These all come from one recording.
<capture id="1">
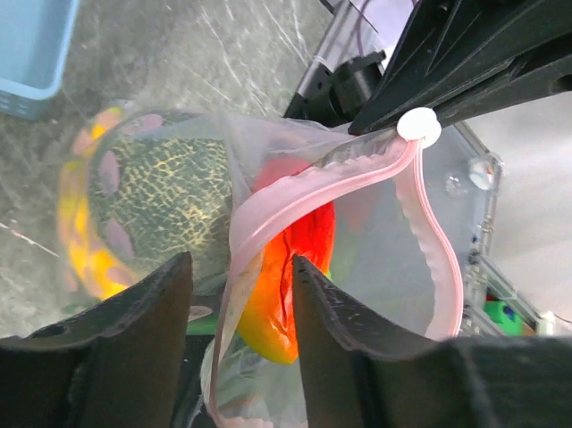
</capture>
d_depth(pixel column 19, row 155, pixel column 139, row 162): 178 mm
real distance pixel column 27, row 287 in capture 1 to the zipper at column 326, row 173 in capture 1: 335 mm
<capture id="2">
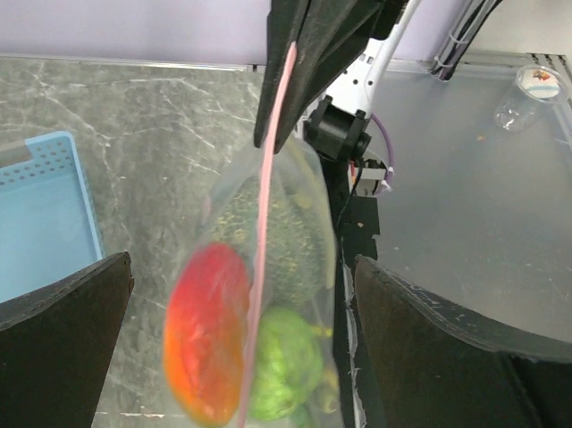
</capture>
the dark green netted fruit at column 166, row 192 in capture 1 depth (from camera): 177 mm
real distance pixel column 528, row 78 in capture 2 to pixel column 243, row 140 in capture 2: 580 mm
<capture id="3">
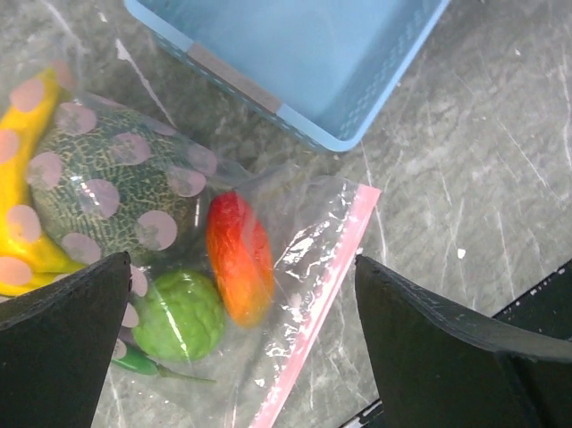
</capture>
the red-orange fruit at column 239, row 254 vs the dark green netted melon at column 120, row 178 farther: The red-orange fruit
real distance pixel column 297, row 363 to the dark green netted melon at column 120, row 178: 194 mm
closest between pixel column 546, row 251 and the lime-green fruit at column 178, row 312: The lime-green fruit at column 178, row 312
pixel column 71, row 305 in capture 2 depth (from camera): 97 mm
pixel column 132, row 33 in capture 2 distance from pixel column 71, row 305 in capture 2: 772 mm
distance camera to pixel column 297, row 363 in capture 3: 306 mm
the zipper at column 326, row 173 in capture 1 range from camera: 140 mm
